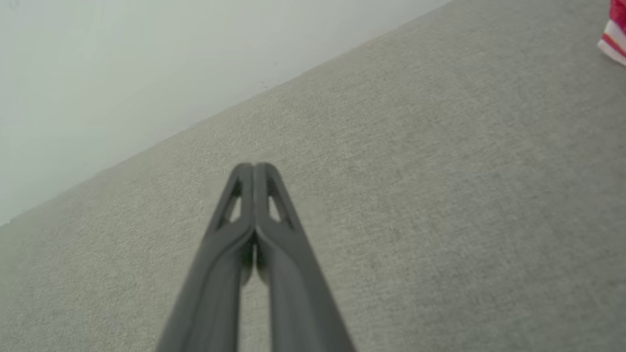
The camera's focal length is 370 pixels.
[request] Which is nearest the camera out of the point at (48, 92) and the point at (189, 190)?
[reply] the point at (189, 190)
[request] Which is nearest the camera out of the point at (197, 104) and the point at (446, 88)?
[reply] the point at (446, 88)
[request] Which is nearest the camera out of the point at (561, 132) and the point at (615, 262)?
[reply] the point at (615, 262)
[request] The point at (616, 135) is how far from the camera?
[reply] 8.1 in
